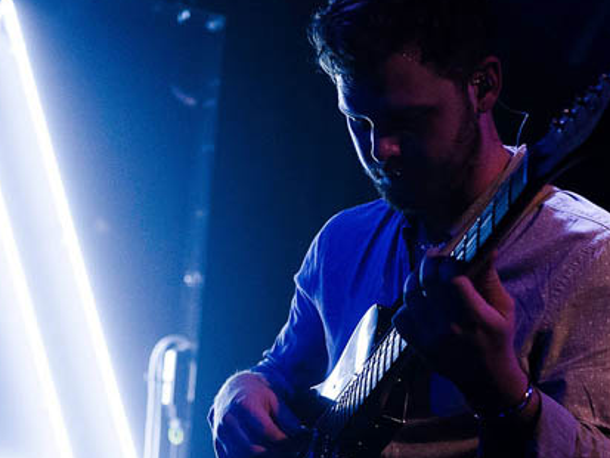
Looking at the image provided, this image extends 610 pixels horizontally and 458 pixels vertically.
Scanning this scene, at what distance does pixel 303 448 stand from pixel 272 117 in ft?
7.31

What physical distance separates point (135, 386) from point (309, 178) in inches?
41.8

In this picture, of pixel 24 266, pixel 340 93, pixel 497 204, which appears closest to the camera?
pixel 497 204

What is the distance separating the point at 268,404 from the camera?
7.08 ft

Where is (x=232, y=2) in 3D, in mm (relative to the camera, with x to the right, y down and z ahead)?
(-283, -875, 4100)

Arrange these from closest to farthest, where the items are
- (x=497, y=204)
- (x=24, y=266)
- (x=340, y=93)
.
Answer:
(x=497, y=204) → (x=340, y=93) → (x=24, y=266)

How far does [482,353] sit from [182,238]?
2.58 m

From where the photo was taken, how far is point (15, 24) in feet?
12.2

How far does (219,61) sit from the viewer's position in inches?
159

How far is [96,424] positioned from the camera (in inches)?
140

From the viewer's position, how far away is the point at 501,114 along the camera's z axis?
4.14m

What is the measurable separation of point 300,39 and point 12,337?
1611 mm

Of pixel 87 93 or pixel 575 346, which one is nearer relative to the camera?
pixel 575 346

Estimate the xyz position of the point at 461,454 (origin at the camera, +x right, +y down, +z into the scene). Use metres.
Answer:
(0.25, 0.36, 1.68)

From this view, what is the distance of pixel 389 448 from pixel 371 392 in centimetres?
12

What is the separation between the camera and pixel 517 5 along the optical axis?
3678 millimetres

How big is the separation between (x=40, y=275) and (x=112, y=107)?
70 cm

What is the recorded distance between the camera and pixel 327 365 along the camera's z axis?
2.33 m

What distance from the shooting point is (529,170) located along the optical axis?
1456 mm

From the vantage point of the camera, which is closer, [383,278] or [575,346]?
[575,346]

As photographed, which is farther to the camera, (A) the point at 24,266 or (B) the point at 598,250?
(A) the point at 24,266

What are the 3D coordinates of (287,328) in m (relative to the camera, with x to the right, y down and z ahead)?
(-0.04, 0.23, 2.43)

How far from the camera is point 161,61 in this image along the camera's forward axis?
157 inches
